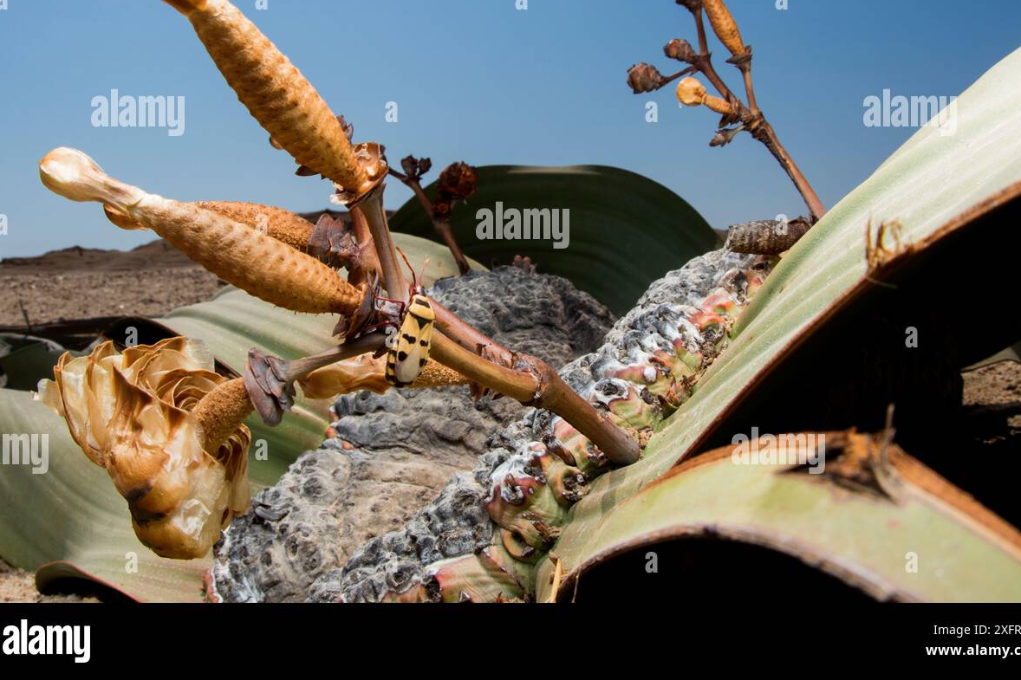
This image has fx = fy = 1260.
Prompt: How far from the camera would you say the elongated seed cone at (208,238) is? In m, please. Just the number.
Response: 0.189

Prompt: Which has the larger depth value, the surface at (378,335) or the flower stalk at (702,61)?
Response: flower stalk at (702,61)

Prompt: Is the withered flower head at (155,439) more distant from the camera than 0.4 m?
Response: No.

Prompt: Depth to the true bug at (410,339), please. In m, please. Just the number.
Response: 0.194

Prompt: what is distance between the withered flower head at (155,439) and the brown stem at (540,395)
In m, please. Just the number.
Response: 0.065

